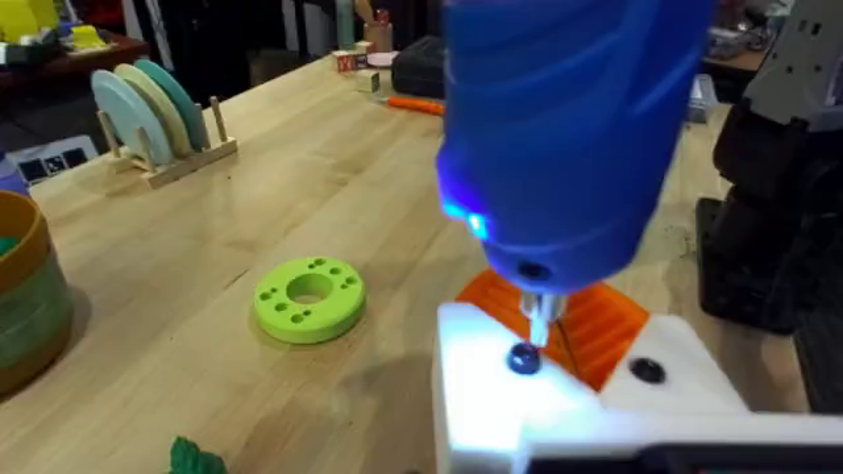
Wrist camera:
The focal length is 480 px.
Query: Quick check: the bright-green disc at column 308, row 298 wider than 0.1 m?
Result: no
Query: Could you tell me how far apart the bucket at column 36, row 304 and the bright-green disc at column 308, row 298 really are? Use metres.
Result: roughly 0.184 m
